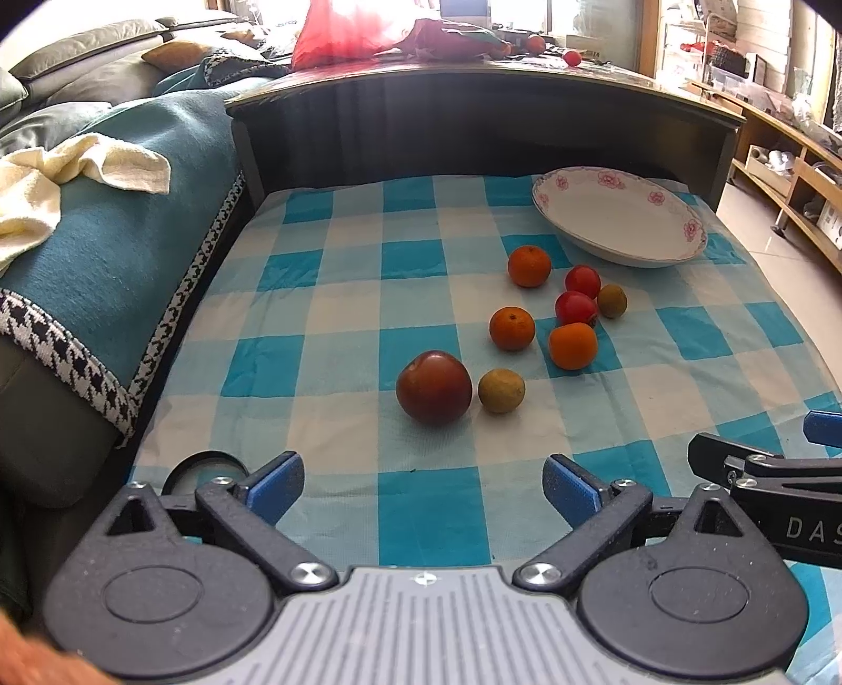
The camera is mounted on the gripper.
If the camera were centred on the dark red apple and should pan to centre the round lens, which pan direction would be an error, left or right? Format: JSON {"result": "right"}
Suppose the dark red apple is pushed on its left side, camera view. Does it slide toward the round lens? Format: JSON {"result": "no"}
